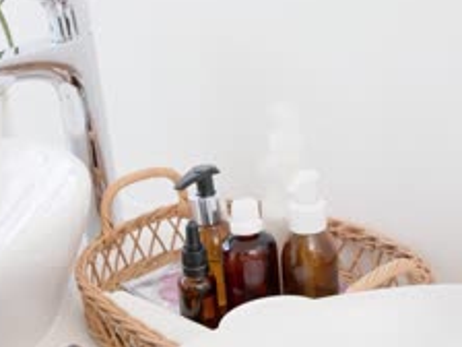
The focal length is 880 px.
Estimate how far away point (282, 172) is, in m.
0.86
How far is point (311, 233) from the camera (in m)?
0.79
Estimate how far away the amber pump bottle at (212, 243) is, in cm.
82.1
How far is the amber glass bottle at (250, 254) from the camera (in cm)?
78.8
